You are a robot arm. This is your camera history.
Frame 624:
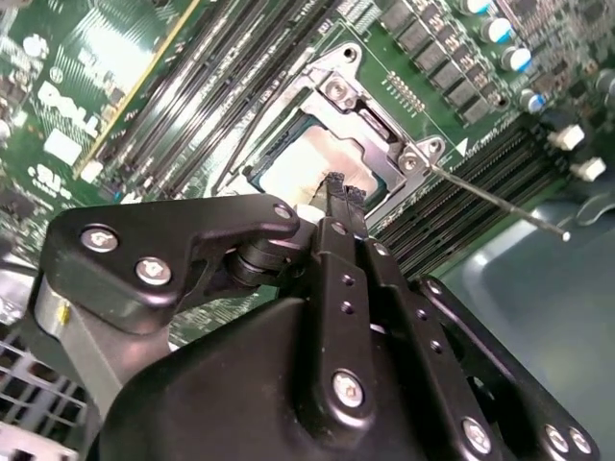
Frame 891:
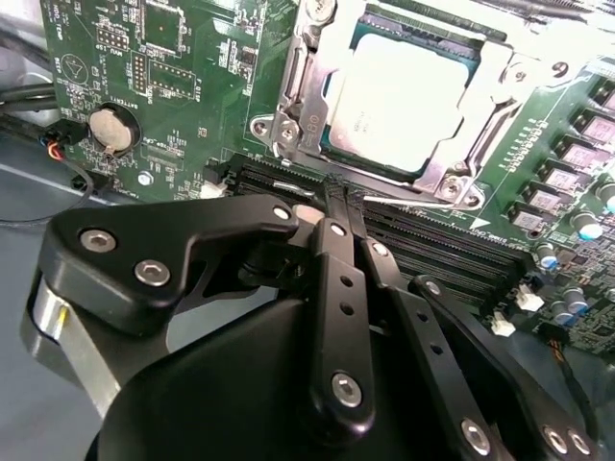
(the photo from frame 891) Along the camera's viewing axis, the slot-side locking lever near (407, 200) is 165 mm out.
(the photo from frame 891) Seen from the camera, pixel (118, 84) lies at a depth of 162 mm.
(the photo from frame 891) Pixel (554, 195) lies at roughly 144 mm from the camera.
